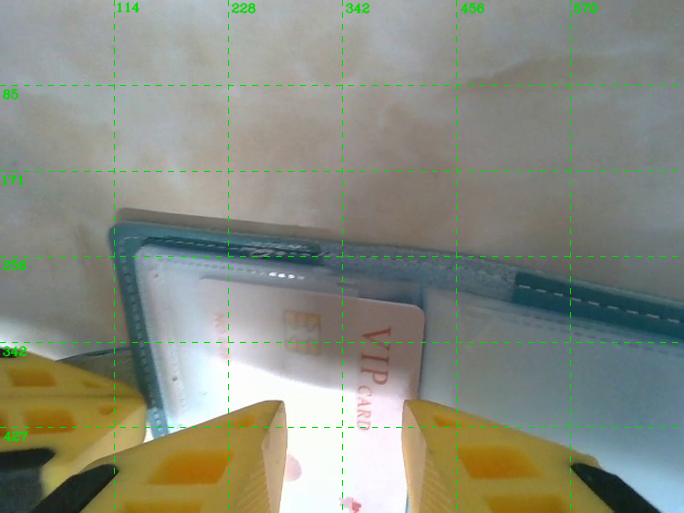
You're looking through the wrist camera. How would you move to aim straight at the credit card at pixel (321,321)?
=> left: 0.5 cm; up: 1.7 cm
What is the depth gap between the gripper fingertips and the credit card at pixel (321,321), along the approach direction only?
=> 1.3 cm
